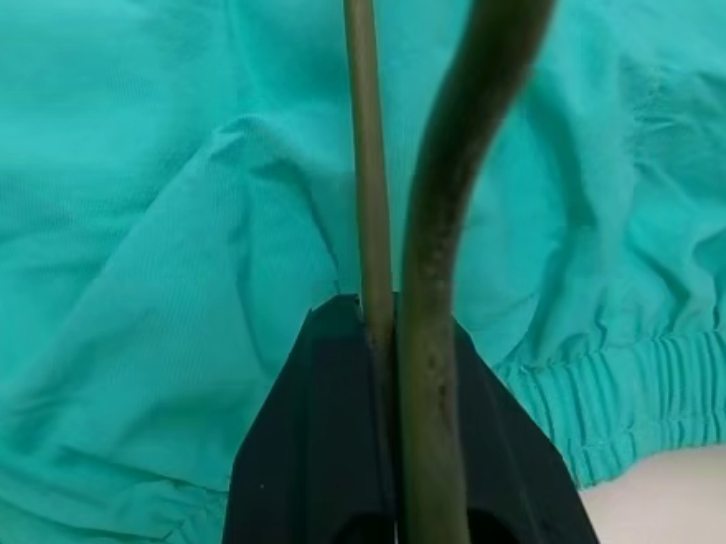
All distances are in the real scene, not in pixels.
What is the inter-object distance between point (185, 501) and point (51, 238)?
0.169 feet

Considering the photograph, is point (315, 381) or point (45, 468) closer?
point (315, 381)

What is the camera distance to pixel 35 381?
0.100 m

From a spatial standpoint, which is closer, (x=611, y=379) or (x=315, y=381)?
(x=315, y=381)

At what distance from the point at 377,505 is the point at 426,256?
1.00 inches

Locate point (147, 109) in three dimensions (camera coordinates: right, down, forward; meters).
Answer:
(-0.037, -0.028, 0.110)

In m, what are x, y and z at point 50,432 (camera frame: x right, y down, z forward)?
(-0.050, 0.026, 0.102)

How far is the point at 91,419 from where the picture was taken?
102 millimetres

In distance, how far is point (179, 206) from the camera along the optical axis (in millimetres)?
106

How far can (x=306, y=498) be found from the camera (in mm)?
62

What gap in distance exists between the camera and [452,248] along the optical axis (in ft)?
0.230

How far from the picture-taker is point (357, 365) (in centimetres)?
7.2

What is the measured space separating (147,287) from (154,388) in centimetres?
1.6

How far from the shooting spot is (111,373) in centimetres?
10.3

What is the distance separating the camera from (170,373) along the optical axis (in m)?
0.104

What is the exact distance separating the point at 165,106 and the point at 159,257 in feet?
0.090

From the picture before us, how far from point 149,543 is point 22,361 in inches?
1.41

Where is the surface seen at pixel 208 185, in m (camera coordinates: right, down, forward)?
(-0.026, -0.014, 0.107)

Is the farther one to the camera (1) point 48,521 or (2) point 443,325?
(1) point 48,521

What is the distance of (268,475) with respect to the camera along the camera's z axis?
0.211 ft

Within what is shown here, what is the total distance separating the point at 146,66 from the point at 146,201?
25 millimetres
